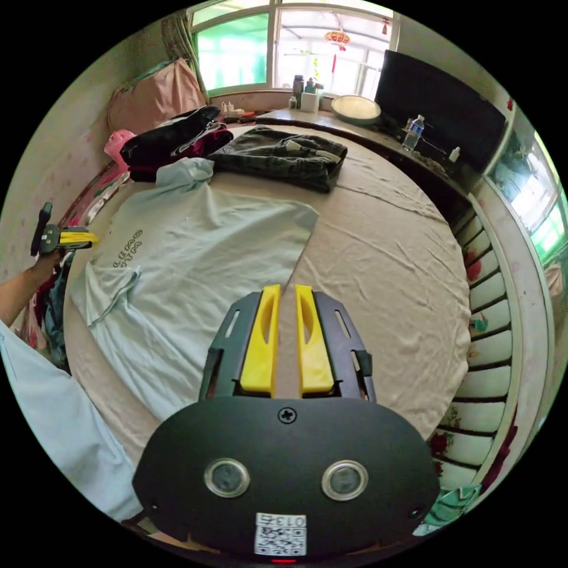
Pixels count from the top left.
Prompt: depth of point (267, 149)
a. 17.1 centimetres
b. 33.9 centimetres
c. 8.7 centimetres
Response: b

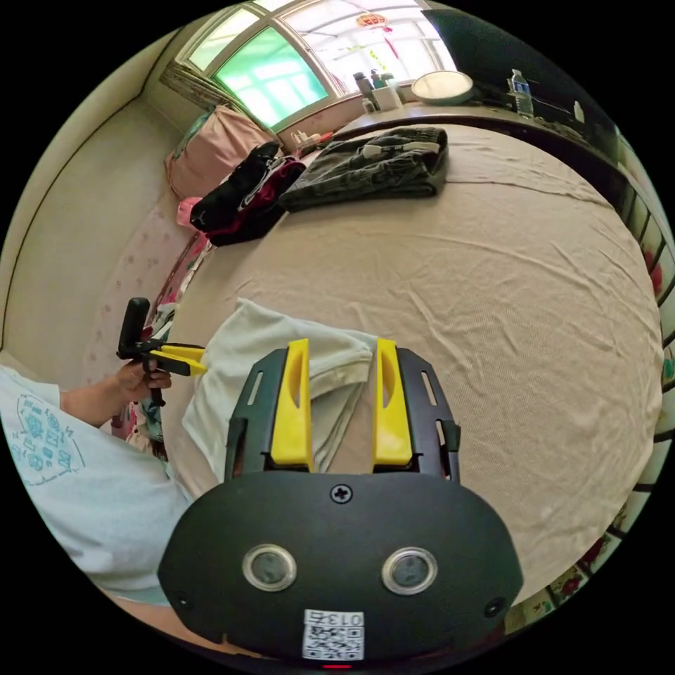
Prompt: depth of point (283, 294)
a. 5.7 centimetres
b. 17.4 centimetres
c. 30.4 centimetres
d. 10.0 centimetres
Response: c

